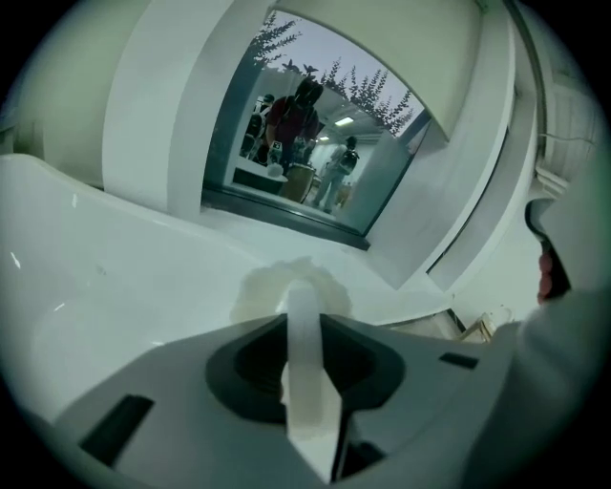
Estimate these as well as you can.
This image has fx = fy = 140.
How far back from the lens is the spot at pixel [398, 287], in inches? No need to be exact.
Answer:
22 inches
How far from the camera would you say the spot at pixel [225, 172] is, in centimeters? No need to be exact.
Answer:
59 centimeters
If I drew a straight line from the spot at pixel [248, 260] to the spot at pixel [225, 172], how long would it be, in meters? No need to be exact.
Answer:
0.56 meters
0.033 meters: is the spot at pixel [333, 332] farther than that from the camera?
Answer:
Yes
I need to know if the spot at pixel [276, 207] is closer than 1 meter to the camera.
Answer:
Yes
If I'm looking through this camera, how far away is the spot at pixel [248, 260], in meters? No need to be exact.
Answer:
0.26 meters
